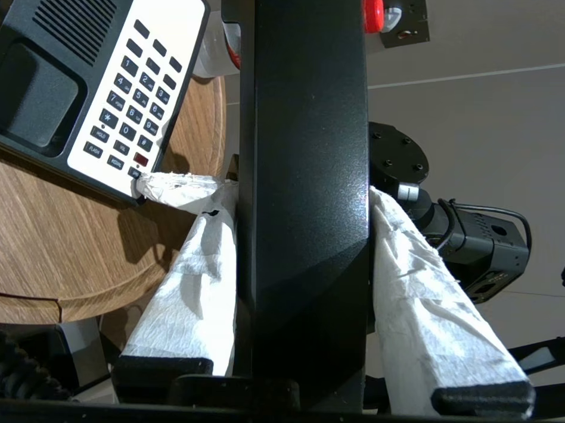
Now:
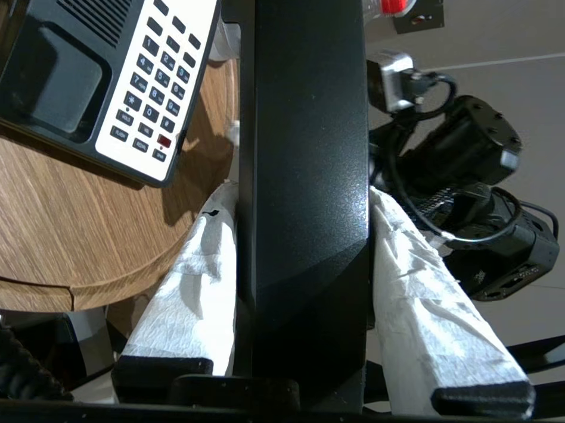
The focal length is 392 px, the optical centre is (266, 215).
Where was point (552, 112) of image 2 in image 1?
[536, 122]
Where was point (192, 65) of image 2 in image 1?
[172, 87]
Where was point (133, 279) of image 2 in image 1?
[121, 291]
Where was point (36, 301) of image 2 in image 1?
[24, 313]
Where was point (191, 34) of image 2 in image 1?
[171, 57]
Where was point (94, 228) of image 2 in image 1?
[82, 242]
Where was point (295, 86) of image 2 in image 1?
moved
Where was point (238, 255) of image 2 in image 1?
on the gripper
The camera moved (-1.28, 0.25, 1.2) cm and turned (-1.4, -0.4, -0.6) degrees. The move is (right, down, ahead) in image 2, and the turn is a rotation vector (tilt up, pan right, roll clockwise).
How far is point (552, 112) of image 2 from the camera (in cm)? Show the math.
In image 1: (536, 122)
Lens distortion: small
Corrected for the turn = (536, 122) rotated by (1.4, 0.4, 0.6) degrees = (543, 114)
Parallax in x = 543 - 552 = -9 px, too small to triangulate
Depth ≈ 82.0 cm
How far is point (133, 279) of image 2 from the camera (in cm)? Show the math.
In image 1: (121, 291)
Lens distortion: small
Corrected for the turn = (121, 291) rotated by (1.4, 0.4, 0.6) degrees = (124, 279)
Parallax in x = 124 - 133 = -9 px, too small to triangulate
Depth ≈ 34.9 cm
